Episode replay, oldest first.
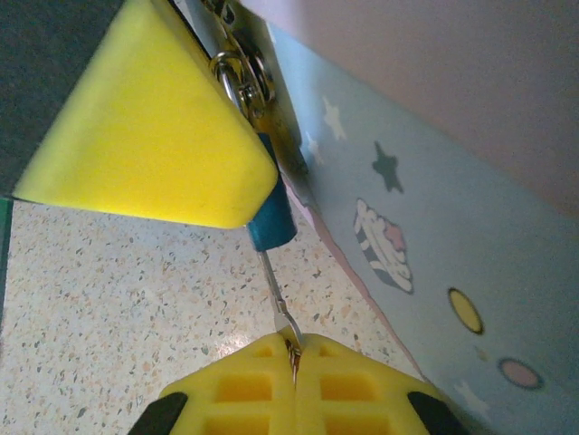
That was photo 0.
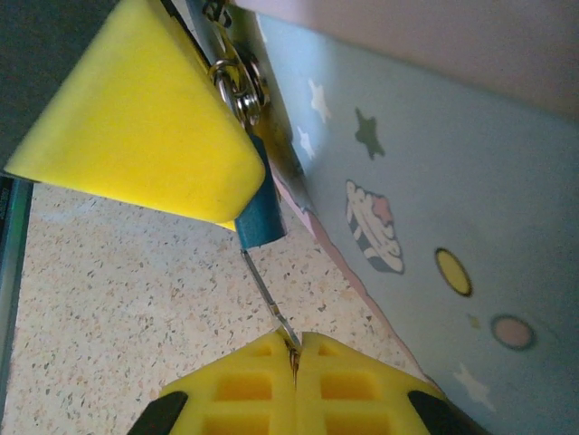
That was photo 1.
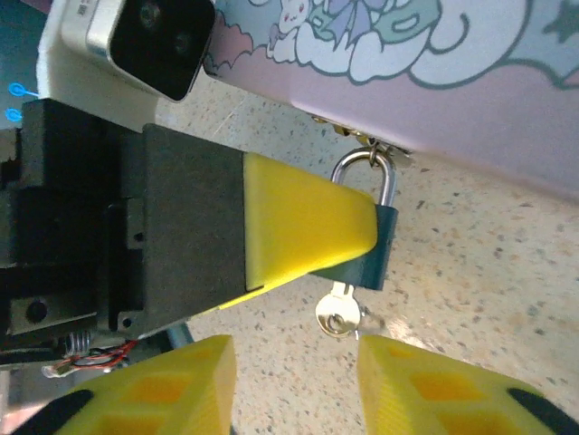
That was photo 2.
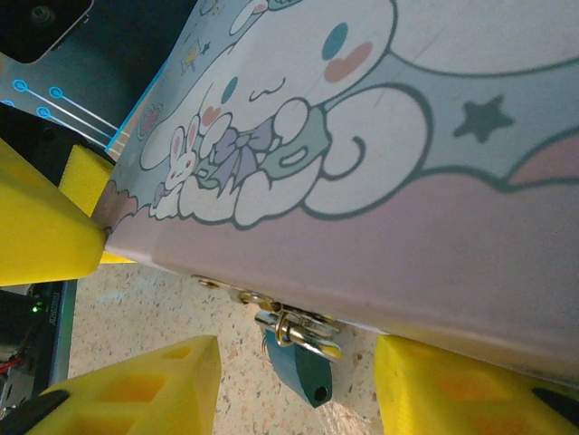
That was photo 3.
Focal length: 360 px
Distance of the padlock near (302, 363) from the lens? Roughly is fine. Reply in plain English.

Close to 110 millimetres.

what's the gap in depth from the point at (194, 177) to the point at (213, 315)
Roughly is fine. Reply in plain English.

The point at (213, 315) is farther by 97 millimetres.

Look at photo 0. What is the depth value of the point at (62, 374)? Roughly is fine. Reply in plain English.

183 millimetres.

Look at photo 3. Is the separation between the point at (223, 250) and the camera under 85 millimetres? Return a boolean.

true

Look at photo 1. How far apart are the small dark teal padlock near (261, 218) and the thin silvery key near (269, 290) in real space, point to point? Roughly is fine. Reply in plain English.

~94 millimetres

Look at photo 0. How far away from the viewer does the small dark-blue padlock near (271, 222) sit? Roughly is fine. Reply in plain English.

Looks like 73 millimetres.

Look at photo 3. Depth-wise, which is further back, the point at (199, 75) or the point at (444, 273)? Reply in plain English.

The point at (199, 75) sits farther back.

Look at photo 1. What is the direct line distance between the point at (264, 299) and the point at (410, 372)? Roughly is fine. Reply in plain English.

About 67 millimetres apart.

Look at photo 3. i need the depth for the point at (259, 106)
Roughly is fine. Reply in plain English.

The point at (259, 106) sits about 75 millimetres away.

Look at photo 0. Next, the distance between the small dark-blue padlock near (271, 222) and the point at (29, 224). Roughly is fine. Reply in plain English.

They're about 280 millimetres apart.

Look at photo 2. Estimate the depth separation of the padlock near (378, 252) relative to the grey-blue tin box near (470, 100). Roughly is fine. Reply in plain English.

That's about 39 millimetres.

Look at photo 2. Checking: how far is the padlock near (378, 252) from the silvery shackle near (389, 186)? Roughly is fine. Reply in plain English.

~19 millimetres

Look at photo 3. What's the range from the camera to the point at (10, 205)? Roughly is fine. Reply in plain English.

It's roughly 88 millimetres from the lens.

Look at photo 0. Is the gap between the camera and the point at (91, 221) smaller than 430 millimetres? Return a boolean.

true

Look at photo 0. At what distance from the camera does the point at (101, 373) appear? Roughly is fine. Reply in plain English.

172 millimetres from the camera.

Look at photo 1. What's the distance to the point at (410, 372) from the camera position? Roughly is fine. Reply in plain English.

122 millimetres or so.

